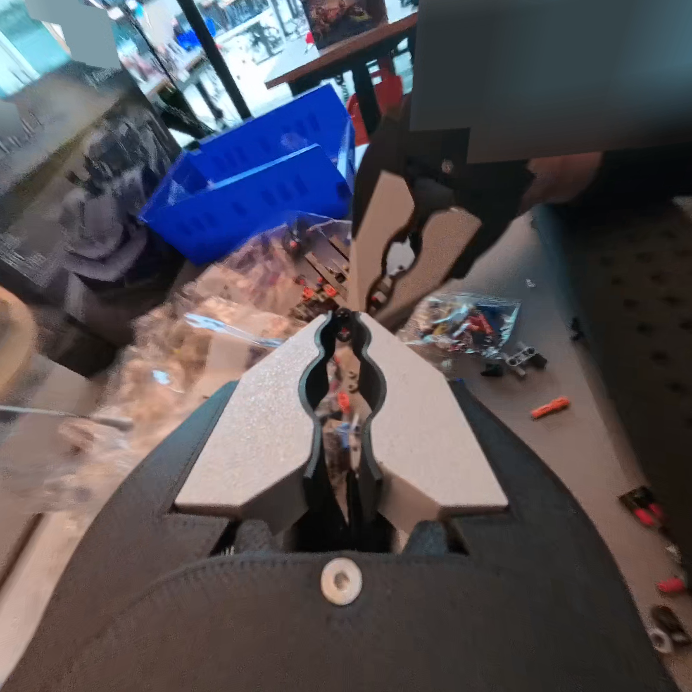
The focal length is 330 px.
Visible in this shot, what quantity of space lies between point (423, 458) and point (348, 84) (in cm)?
247.8

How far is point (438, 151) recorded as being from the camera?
0.18 metres

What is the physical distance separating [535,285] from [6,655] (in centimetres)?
51.9

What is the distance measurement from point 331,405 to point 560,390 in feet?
0.55

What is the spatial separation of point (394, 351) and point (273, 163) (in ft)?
1.24

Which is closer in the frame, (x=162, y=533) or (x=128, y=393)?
(x=162, y=533)

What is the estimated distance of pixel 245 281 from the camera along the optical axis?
418 mm

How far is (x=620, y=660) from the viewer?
4.4 cm

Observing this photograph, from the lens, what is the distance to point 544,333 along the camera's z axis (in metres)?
0.26

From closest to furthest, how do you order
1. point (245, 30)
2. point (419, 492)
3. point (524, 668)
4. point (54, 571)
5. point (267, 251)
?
1. point (524, 668)
2. point (419, 492)
3. point (54, 571)
4. point (267, 251)
5. point (245, 30)

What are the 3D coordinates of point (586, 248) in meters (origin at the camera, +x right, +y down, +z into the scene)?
(0.193, -0.078, 0.269)

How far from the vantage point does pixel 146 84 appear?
2.42m

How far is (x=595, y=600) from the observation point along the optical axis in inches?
1.97

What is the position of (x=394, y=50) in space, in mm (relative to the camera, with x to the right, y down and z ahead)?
(378, -2316, 2643)

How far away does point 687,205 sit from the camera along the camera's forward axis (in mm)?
785

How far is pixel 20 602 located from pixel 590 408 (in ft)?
1.57

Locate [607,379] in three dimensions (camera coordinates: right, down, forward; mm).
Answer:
(171, 22, 219)

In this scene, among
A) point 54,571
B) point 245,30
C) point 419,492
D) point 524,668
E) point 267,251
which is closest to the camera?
point 524,668

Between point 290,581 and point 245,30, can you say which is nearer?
point 290,581

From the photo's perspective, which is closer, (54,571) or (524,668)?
(524,668)

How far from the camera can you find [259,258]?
420 mm

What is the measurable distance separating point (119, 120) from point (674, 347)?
2.227 feet

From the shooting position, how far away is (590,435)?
0.21 metres
